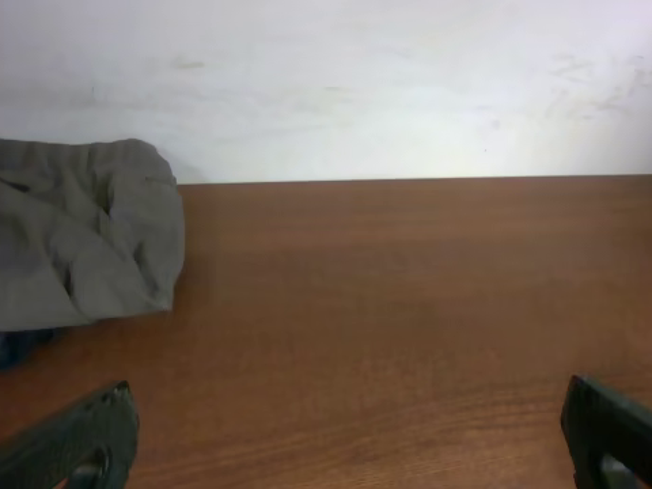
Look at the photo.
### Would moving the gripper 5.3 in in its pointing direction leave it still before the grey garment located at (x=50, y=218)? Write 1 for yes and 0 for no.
1

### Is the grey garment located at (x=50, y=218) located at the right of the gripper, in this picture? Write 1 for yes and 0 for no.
0

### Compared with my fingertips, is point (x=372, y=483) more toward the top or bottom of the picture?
bottom

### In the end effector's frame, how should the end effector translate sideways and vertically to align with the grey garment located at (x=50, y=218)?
left: 11.7 in / down: 3.6 in

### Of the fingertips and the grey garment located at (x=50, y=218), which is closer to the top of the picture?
the grey garment located at (x=50, y=218)

